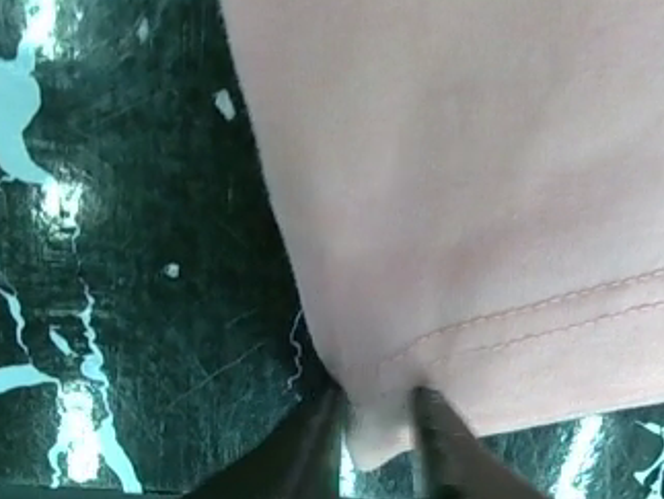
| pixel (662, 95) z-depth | 123 mm |
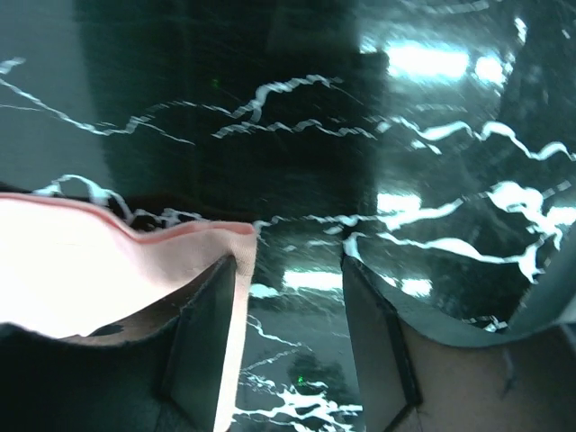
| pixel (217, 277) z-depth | 120 mm |
